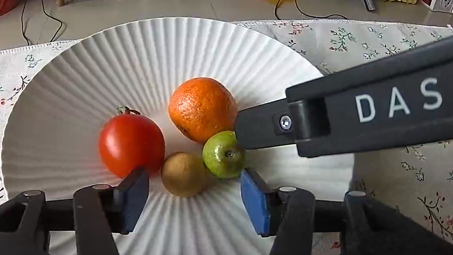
If this photo were printed on clear film and viewed from the front, would the red tomato at (130, 141) be on the left or right of the tangerine at (202, 108)?

Left.

Would a gripper moving from the tangerine at (202, 108) to the red tomato at (130, 141) need to go rightward in the frame?

No.

If the image were rotated a full 360 degrees, which side would the plate at (132, 65) be on, right or left?

Left.

